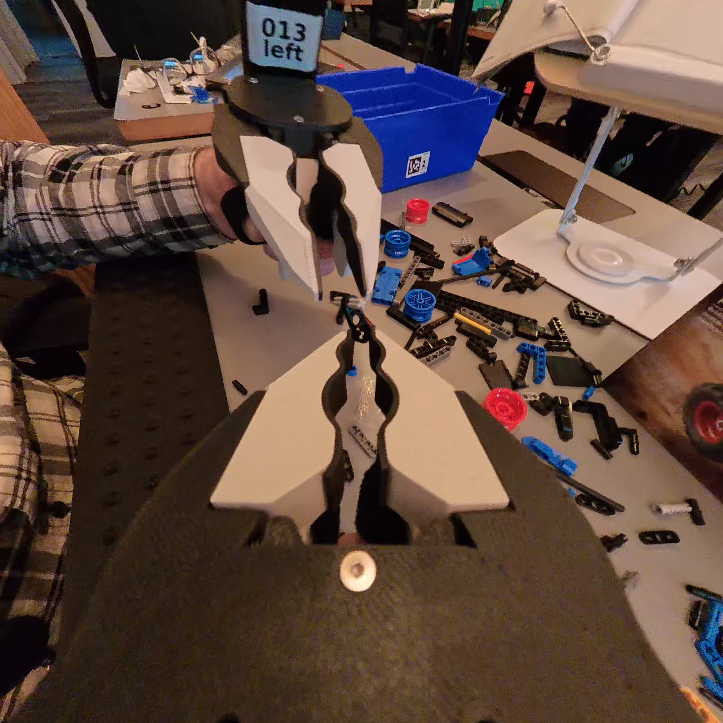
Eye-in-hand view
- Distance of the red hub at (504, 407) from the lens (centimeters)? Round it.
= 24
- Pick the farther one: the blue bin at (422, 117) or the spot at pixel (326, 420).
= blue bin at (422, 117)
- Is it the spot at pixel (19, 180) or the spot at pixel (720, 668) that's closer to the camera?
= spot at pixel (720, 668)
